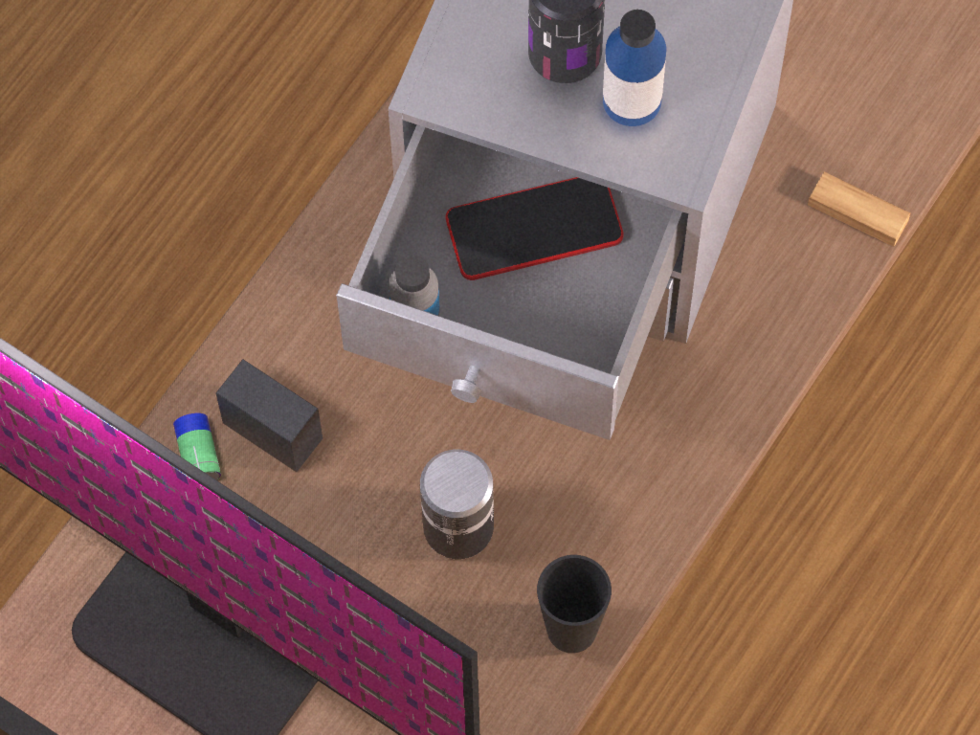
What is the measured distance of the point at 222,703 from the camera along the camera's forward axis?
110.70 inches

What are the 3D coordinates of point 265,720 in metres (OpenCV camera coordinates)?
(-0.204, 0.321, 2.806)

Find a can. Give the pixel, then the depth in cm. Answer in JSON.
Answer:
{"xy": [457, 503], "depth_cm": 276.6}

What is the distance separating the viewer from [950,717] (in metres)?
3.614

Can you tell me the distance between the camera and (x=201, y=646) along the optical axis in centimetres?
283.3

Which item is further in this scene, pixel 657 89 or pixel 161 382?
pixel 161 382

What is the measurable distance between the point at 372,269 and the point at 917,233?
1.284m

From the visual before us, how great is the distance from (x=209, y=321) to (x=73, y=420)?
4.348ft

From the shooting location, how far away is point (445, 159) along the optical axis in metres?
2.862

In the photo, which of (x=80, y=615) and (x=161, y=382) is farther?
(x=161, y=382)

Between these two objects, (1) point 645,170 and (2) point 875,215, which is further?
(2) point 875,215

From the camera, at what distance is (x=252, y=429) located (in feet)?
9.453

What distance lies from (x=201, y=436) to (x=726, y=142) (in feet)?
1.885

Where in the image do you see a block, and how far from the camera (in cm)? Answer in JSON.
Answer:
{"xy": [858, 209], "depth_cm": 299.1}

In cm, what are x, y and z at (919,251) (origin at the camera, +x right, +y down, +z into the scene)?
(53.6, -14.5, 384.7)

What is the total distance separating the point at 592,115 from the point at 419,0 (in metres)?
1.302

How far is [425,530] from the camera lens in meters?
2.855

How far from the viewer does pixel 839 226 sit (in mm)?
3005

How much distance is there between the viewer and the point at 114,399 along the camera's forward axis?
12.392 feet
